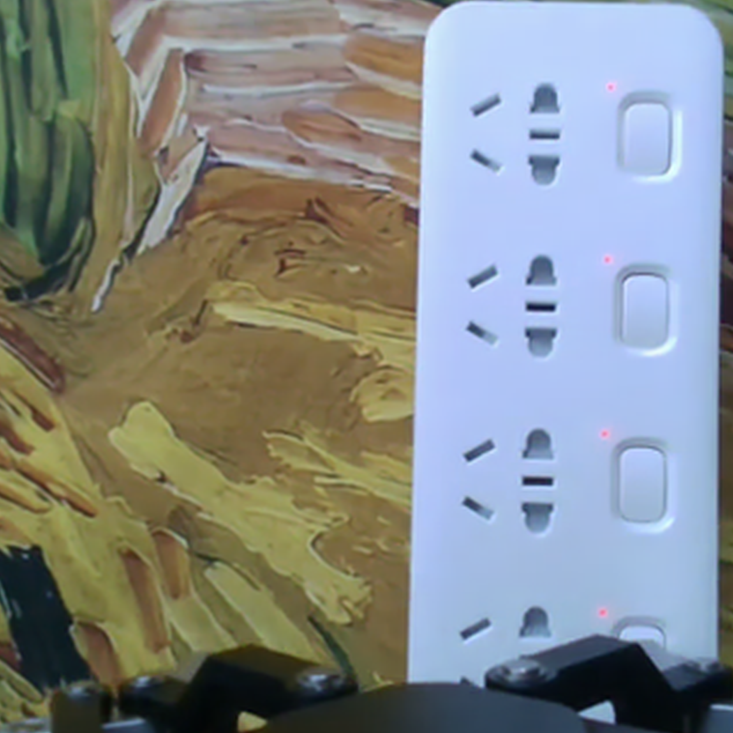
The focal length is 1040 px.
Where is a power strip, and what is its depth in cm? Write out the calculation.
Location: (574, 89)
Endpoints: (419, 341), (718, 344)
Size in pixels = √((718 − 419)² + (344 − 341)²) = 299 px
Real size ≈ 7.2 cm
Depth = focal length × real size / size in pixels = 1040 × 7.2 / 299 = 25.0 cm
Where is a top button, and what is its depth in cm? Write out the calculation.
Location: (646, 153)
Endpoints: (646, 102), (646, 174)
Size in pixels = 174 − 102 = 72 px
Real size ≈ 1.8 cm
Depth = focal length × real size / size in pixels = 1040 × 1.8 / 72 = 26.0 cm
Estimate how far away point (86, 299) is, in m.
0.278
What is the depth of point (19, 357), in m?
0.277
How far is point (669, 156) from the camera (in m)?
0.255
